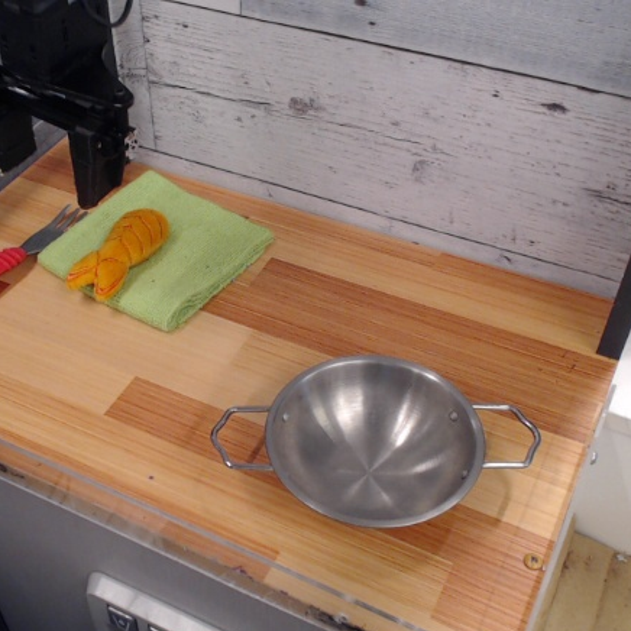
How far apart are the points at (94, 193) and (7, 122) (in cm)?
6.3
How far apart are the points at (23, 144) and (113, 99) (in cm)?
9.2
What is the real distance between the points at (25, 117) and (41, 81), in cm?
6.1
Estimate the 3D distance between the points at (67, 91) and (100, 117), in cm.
1.8
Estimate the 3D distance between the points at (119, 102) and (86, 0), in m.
0.050
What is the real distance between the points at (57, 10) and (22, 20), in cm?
1.6
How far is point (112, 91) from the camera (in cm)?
39.4
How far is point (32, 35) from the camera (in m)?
0.380
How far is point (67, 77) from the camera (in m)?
0.401
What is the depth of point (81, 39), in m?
0.403
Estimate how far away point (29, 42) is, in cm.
38.4
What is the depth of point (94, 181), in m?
0.420
